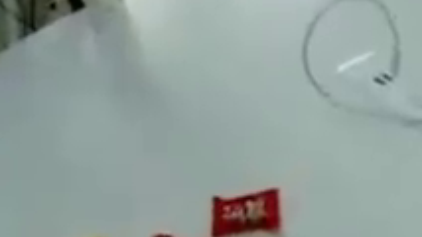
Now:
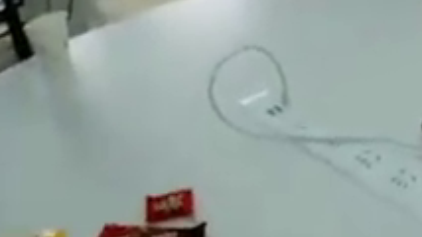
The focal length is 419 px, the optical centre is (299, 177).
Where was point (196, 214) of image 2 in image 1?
[283, 227]
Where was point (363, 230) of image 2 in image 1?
out of view
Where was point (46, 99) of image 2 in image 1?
[97, 59]
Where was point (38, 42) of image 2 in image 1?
out of view
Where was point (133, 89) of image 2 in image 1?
[200, 46]
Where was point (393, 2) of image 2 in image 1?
out of view
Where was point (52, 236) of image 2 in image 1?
out of view
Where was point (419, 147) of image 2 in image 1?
out of view
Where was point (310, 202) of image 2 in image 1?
out of view
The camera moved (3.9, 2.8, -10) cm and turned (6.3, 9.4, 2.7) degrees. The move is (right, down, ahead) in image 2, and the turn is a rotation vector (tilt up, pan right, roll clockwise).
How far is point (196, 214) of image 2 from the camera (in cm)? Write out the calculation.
Match in image 1: (283, 227)
Lens distortion: small
Corrected for the turn = (283, 227) rotated by (-6.3, -9.4, -2.7) degrees = (216, 279)
Shift in y = 279 - 214 = 65 px
Pixels from centre = 279 - 177 = 102 px
Depth = (focal length * move down - pixels from centre * move ahead) / shift = (419 * 2.8 - 102 * (-10)) / 65 = (1173.2 - (-1020)) / 65 = 2193.2 / 65 = 33.7 cm
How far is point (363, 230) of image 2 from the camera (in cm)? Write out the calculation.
Match in image 1: out of view, so can't triangulate
Depth by eye ~ 33.5 cm
